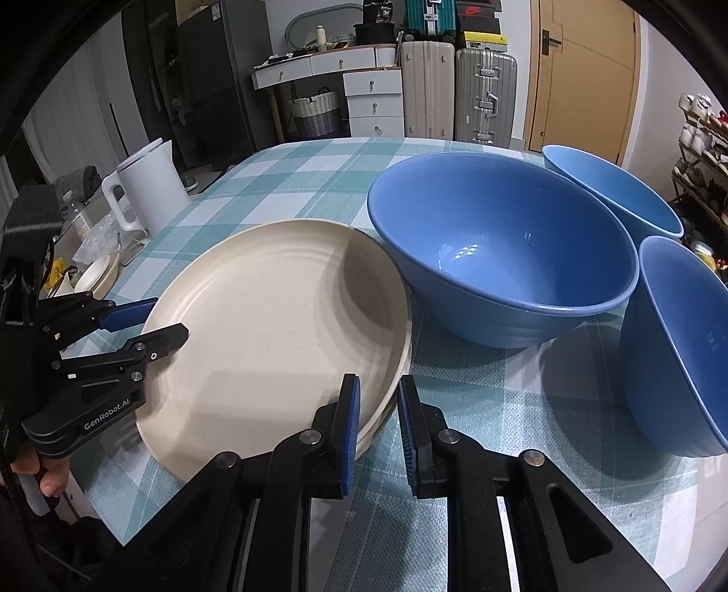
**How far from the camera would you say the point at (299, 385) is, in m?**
Roughly 0.155 metres from the viewpoint.

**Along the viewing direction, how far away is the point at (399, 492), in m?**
Its depth is about 0.140 metres.

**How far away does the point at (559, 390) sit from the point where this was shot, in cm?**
It's roughly 16.7 centimetres from the lens.

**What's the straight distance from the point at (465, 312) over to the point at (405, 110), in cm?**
Roughly 195.0 centimetres in a straight line.

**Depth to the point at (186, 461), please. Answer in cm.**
About 11.3 centimetres from the camera.

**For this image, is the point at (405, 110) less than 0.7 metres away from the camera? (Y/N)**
N

